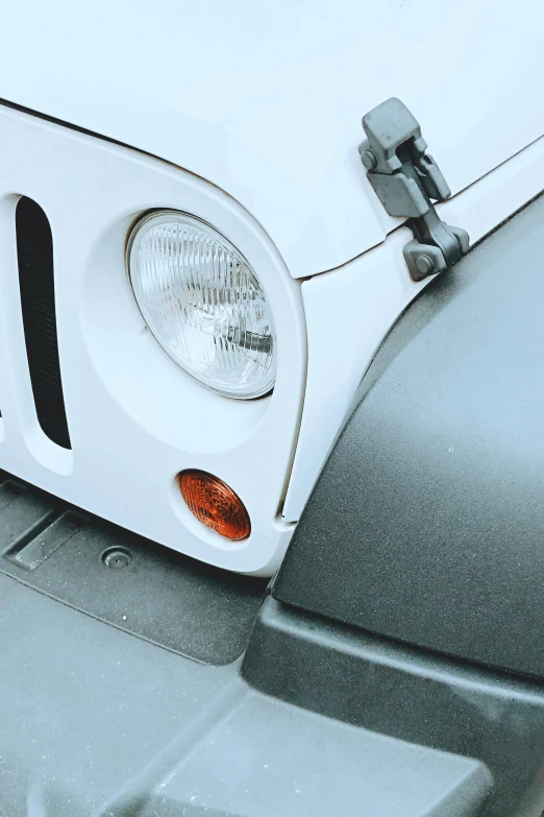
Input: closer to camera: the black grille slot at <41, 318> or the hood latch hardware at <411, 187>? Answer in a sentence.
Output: The hood latch hardware is the nearer one.
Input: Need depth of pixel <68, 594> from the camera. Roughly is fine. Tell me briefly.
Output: Somewhere near 1.3 m.
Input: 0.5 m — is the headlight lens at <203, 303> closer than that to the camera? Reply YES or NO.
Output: NO
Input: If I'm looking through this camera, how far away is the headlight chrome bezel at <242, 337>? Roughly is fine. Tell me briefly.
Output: 1.2 m, roughly.
